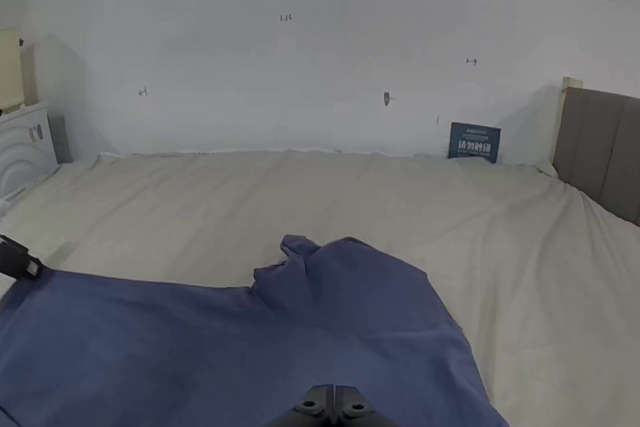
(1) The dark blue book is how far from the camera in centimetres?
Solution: 95.7
